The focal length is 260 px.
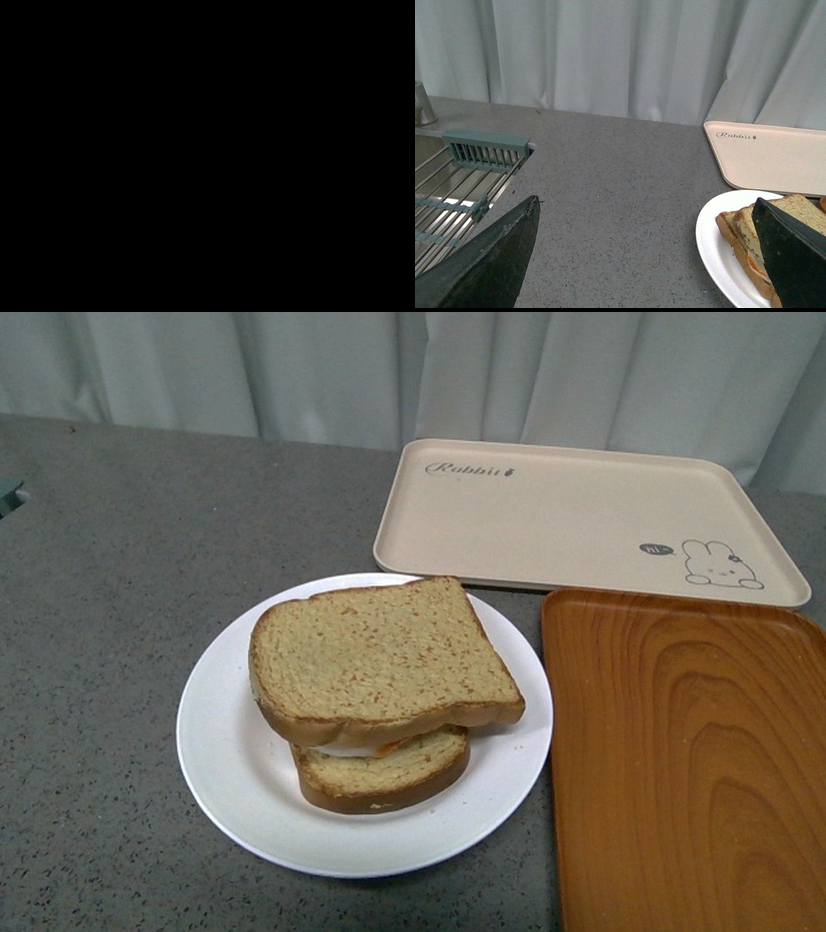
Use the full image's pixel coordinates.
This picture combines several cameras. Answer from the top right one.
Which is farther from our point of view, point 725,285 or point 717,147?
point 717,147

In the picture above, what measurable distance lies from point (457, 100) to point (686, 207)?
2.325ft

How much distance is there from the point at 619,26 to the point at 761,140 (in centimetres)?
44.0

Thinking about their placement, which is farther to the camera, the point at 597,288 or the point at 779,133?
the point at 779,133

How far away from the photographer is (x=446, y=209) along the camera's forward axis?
458 millimetres

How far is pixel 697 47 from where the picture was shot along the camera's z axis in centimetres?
56.6

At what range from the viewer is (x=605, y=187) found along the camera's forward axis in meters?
0.450

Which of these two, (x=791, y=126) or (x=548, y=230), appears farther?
(x=791, y=126)

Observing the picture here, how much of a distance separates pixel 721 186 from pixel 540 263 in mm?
337

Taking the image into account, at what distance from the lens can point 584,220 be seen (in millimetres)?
383

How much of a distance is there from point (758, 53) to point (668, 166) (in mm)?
329

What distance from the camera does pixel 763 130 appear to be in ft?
2.214

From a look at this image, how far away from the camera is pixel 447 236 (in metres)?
0.394

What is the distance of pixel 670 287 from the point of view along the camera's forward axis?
0.998ft

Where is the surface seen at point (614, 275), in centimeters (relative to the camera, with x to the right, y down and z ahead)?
(-0.7, 14.4, 31.2)

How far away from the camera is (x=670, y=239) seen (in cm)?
36.4

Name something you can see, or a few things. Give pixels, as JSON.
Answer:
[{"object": "wire rack", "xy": [463, 193]}]

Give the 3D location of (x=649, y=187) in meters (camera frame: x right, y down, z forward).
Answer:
(0.051, 0.052, 0.458)
